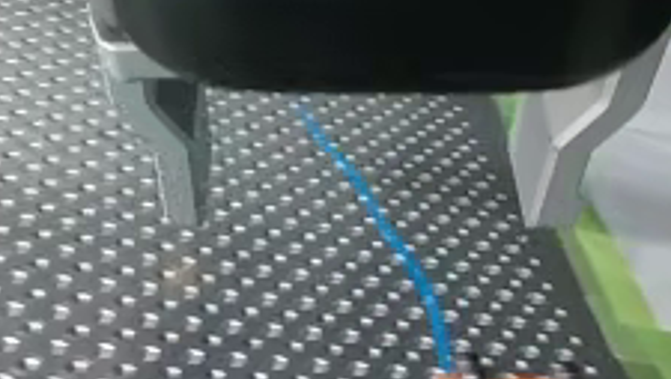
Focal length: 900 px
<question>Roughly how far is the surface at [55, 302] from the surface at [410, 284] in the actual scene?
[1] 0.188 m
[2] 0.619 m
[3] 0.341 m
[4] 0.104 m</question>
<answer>[1]</answer>
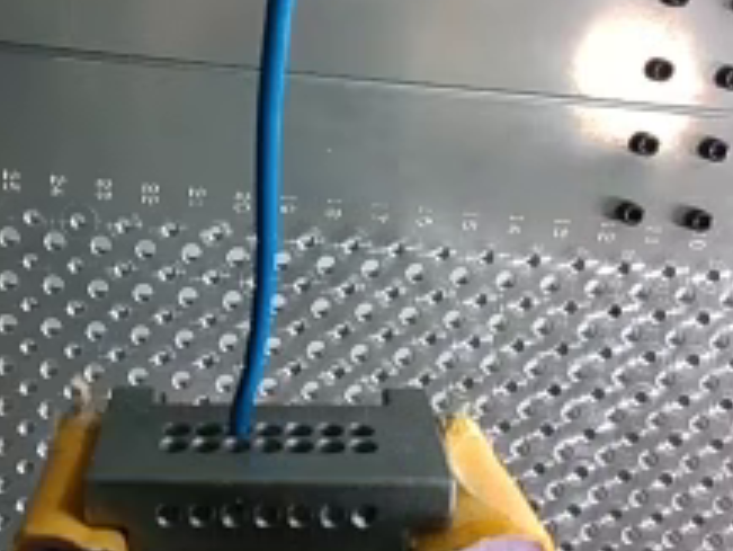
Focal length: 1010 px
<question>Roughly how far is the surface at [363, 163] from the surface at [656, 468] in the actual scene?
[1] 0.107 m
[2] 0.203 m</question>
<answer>[2]</answer>
